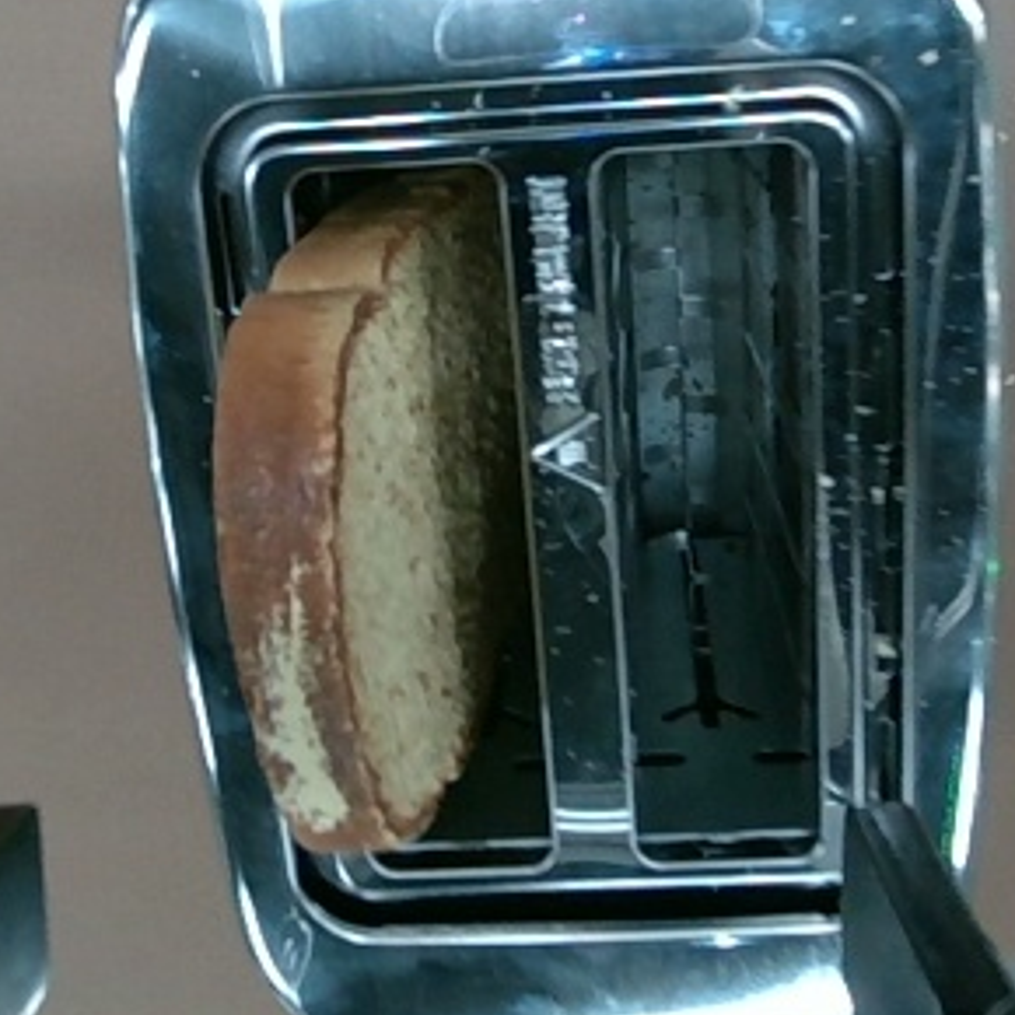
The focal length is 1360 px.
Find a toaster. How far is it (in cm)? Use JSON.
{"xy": [687, 15], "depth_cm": 21.8}
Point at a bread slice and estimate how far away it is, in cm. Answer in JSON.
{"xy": [362, 428], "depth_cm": 21.1}
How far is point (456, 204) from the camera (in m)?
0.254
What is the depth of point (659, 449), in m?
0.279
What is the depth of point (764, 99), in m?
0.222
